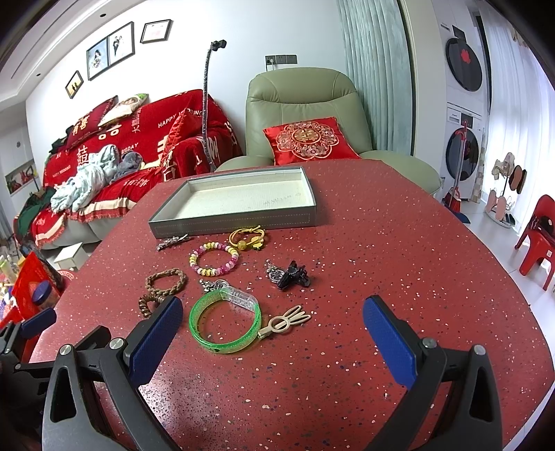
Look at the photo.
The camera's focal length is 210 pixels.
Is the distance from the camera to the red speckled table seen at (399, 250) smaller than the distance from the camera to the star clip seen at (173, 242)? Yes.
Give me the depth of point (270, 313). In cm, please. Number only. 21.1
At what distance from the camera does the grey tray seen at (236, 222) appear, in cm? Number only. 33.1
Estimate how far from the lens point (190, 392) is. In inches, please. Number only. 5.6
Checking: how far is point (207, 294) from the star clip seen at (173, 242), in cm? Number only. 14.8
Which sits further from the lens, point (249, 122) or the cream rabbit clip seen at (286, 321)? point (249, 122)
